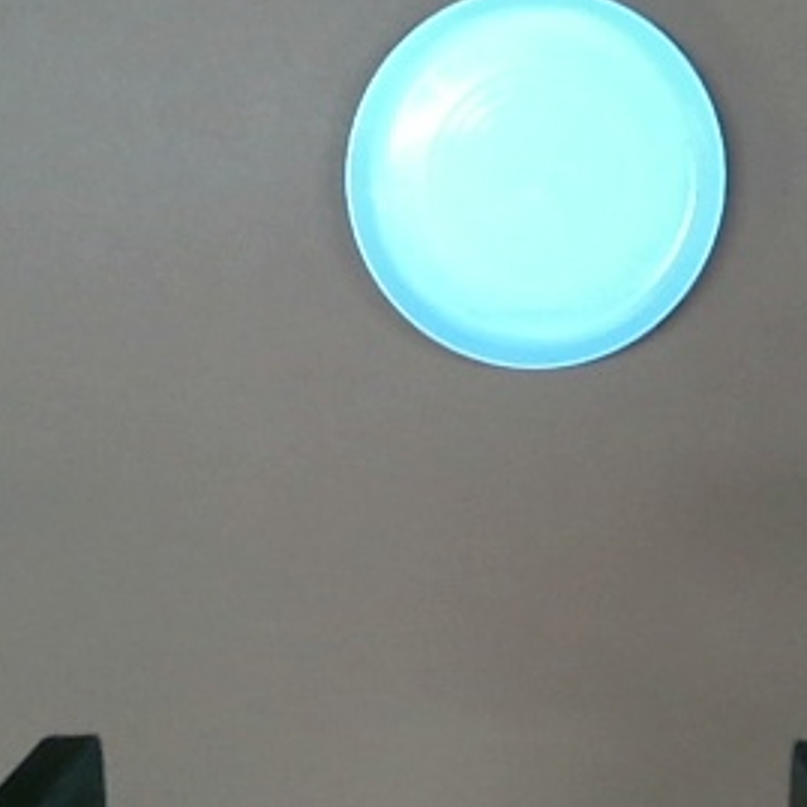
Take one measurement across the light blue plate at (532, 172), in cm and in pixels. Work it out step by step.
True span ≈ 18.5 cm
Opposite edges: (346, 177), (724, 177)
Span in pixels = 724 - 346 = 378 px
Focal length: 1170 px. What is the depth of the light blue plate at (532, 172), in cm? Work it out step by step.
Distance = focal length · true span / span in pixels = 1170 · 18.5 / 378 = 57.3 cm
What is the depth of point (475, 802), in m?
0.639
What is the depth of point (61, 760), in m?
0.141
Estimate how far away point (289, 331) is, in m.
0.607
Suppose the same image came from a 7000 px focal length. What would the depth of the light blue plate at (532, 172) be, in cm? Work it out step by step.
Distance = focal length · true span / span in pixels = 7000 · 18.5 / 378 = 342.6 cm
